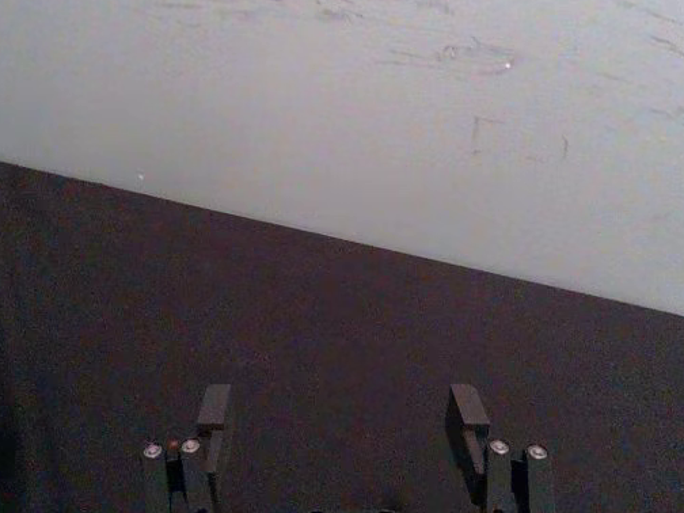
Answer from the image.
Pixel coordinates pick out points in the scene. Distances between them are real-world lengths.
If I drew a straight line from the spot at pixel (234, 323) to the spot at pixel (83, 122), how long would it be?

23.3 cm.

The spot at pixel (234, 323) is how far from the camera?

31.6 cm.

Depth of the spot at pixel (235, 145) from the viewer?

40.9 cm.

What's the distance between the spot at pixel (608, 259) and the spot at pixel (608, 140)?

9.3 cm.

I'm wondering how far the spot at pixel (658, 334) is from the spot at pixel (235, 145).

33.5 cm.

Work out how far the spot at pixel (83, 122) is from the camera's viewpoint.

42.0 cm.

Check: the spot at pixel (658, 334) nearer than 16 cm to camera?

Nope.

